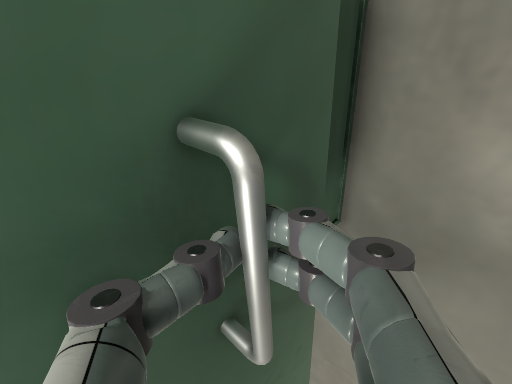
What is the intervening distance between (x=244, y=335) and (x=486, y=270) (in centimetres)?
73.5

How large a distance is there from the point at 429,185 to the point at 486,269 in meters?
0.241

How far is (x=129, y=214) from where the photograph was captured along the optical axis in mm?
106

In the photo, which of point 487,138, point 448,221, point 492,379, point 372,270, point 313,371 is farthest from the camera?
point 313,371

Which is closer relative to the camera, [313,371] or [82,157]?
[82,157]

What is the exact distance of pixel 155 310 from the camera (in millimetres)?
80

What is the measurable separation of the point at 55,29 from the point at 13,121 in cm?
2.9

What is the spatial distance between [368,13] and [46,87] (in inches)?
27.85

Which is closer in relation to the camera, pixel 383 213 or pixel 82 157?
pixel 82 157

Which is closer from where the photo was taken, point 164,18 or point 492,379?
point 164,18

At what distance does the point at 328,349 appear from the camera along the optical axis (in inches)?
49.45

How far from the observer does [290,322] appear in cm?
26.9

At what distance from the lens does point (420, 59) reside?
554 mm

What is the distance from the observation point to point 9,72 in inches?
2.74

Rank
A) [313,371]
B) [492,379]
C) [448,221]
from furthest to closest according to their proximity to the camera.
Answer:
[313,371] → [492,379] → [448,221]

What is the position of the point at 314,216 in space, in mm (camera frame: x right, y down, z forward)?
(23, 10, 101)

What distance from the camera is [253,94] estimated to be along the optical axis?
0.440 ft

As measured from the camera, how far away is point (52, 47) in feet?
0.243

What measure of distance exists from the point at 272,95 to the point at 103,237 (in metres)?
0.108

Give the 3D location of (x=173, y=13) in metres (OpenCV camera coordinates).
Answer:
(-0.030, -0.065, 0.094)

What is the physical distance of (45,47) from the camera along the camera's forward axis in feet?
0.239

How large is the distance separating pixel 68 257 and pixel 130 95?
0.207 ft

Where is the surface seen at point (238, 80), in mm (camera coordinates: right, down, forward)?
(-8, -53, 124)
